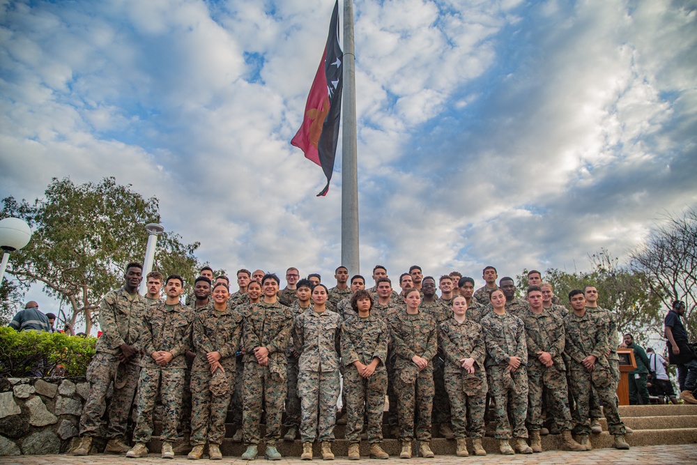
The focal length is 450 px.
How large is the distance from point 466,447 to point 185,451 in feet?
11.6

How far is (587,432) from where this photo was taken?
6047 mm

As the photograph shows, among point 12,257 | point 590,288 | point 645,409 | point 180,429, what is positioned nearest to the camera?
point 180,429

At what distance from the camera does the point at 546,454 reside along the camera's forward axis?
5633 mm

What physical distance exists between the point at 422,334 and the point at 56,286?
19.6 metres

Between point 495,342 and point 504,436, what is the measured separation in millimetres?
1170

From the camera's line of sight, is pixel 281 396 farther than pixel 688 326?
No

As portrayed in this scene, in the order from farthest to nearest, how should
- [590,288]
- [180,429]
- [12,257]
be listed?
[12,257]
[590,288]
[180,429]

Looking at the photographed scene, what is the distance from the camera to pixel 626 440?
656 centimetres

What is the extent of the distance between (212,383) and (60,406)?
2.21 metres

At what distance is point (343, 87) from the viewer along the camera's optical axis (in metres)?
9.91

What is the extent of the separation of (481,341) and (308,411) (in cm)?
250

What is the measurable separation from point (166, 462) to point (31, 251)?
57.2 feet

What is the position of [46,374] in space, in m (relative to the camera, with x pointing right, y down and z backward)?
(-4.18, 1.97, -6.18)

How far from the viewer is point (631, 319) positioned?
76.5 feet

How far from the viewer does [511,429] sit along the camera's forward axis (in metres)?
6.02

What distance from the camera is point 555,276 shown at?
29.0 meters

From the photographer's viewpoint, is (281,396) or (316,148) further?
(316,148)

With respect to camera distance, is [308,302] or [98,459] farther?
[308,302]

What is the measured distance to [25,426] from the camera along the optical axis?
18.2ft

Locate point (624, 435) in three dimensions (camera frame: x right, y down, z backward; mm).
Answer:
(3845, 2829, -6230)

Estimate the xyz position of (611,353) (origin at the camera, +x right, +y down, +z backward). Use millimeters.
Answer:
(3808, 1755, -6465)

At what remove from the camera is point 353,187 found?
29.8ft
